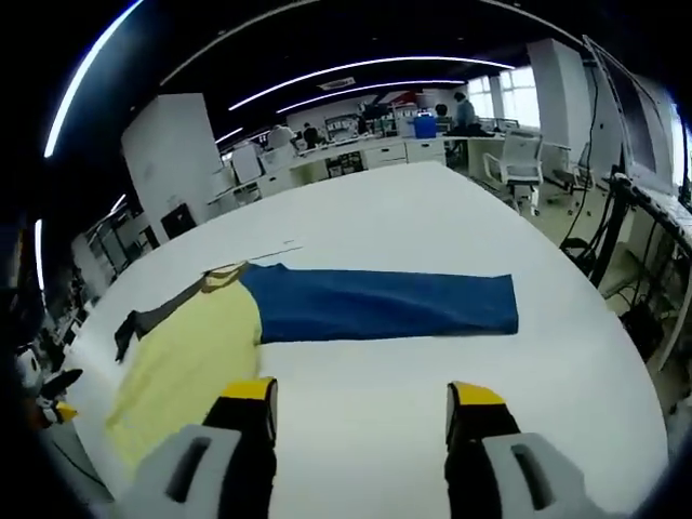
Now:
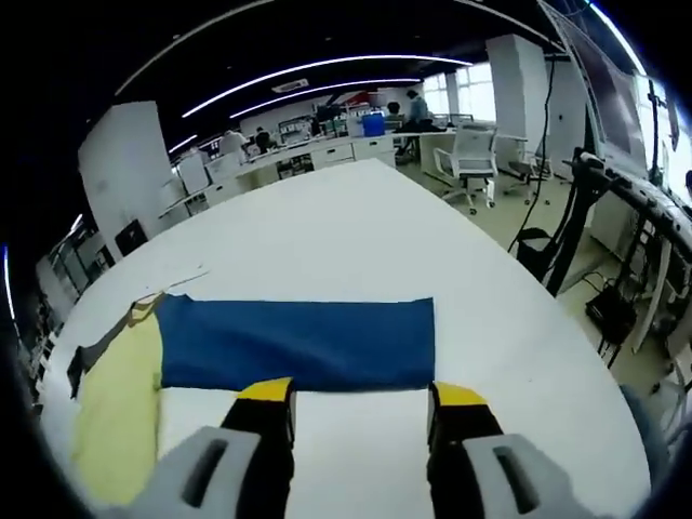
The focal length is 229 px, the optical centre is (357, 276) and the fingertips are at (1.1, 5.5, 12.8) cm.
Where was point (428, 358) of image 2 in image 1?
[513, 319]
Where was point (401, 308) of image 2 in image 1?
[485, 281]
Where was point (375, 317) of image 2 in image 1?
[467, 286]
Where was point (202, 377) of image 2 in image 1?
[313, 332]
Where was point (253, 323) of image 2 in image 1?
[359, 288]
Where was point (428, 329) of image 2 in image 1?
[510, 298]
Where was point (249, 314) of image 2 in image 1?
[353, 280]
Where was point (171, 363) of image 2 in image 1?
[272, 321]
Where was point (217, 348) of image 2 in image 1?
[326, 308]
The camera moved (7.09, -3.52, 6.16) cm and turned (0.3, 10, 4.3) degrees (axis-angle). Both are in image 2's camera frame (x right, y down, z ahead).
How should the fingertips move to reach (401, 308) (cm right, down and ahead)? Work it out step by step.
In image 1: (485, 281)
Lens distortion: too large to triangulate
Depth ≈ 22.0 cm
Right of the camera ≈ 4.4 cm
Down from the camera ≈ 3.1 cm
Offset = (right, down, depth) − fingertips = (4.4, 3.1, 22.0) − (1.1, 5.5, 12.8) = (3.3, -2.4, 9.2) cm
Would closing now pinch that exact spot? no
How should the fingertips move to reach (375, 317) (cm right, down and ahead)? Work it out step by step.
In image 1: (467, 286)
Lens distortion: too large to triangulate
Depth ≈ 21.7 cm
Right of the camera = (x − centre x) × depth / focal length = (375 − 357) × 21.7 / 229 = 1.7 cm
Down from the camera = (y − centre y) × depth / focal length = (317 − 276) × 21.7 / 229 = 3.9 cm
Offset = (right, down, depth) − fingertips = (1.7, 3.9, 21.7) − (1.1, 5.5, 12.8) = (0.6, -1.6, 8.9) cm
Would closing now pinch that exact spot? no
